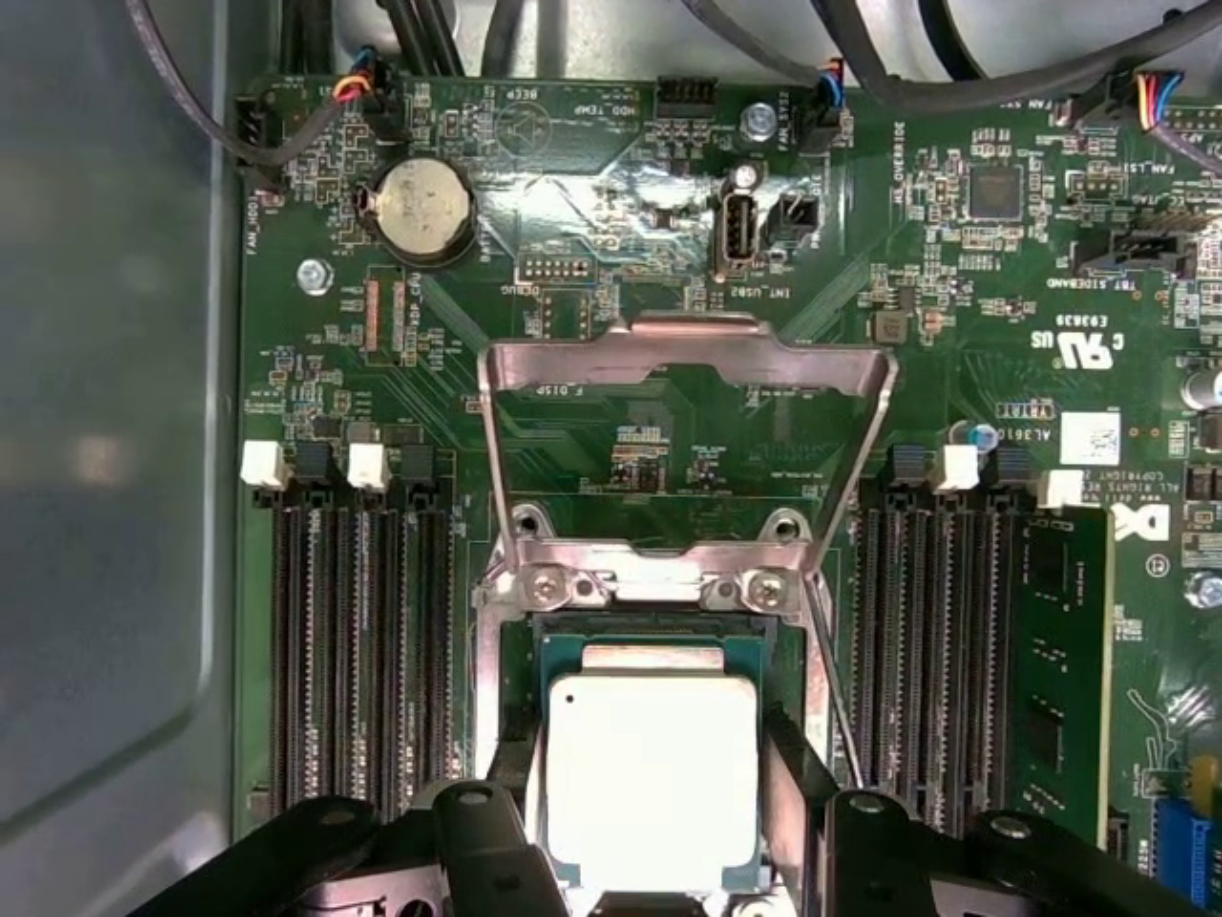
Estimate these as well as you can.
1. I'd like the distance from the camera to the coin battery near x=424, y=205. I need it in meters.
0.156 meters.
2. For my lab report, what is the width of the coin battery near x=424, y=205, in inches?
0.9 inches.
